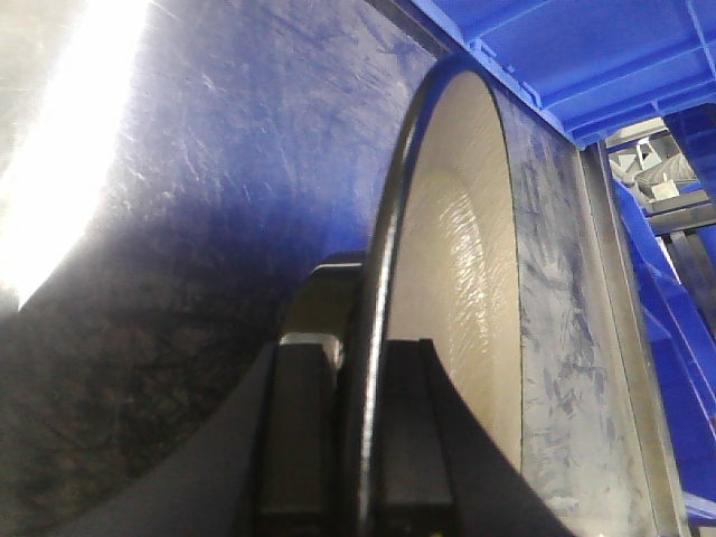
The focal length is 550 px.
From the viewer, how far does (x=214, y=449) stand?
7.5 cm

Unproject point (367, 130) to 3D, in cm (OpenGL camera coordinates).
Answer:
(1.0, 5.7, -27.3)

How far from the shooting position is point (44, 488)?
0.429 ft

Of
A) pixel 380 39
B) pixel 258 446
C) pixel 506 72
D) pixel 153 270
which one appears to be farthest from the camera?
pixel 506 72

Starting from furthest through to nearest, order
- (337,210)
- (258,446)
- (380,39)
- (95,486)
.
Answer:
(380,39), (337,210), (95,486), (258,446)

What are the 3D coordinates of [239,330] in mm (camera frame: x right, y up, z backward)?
(-36, -29, -185)

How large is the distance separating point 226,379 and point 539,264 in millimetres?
318

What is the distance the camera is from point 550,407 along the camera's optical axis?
1.251ft

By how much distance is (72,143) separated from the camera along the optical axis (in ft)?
0.510

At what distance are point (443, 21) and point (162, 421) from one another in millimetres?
300

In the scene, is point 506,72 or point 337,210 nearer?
point 337,210

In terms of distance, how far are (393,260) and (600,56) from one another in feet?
1.353

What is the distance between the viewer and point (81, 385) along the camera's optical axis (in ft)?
0.467

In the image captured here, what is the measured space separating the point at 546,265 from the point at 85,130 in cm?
37.0

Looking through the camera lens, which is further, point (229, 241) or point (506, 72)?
point (506, 72)

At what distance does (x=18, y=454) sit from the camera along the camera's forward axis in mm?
129

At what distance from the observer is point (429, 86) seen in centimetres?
11.3

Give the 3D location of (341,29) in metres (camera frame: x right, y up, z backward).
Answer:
(-0.003, 0.108, -0.276)

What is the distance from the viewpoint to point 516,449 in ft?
0.757

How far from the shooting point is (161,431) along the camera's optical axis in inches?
6.14

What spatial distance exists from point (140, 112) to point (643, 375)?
0.531 m

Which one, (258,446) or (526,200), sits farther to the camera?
(526,200)

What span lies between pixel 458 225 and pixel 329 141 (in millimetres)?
74
